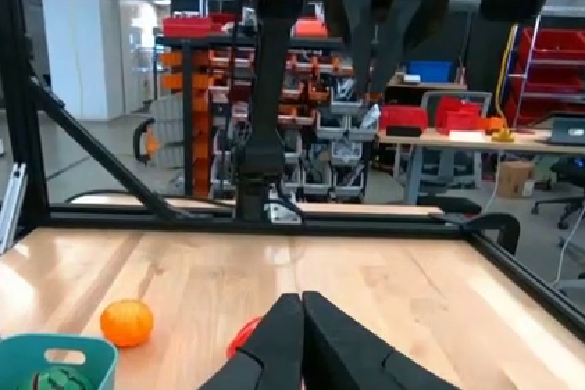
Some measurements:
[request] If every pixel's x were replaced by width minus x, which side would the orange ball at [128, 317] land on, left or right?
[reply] Right
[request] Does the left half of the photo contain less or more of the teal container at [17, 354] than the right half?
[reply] More
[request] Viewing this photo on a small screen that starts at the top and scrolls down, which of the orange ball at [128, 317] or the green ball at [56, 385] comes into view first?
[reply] The orange ball
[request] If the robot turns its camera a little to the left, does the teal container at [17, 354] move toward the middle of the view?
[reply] Yes
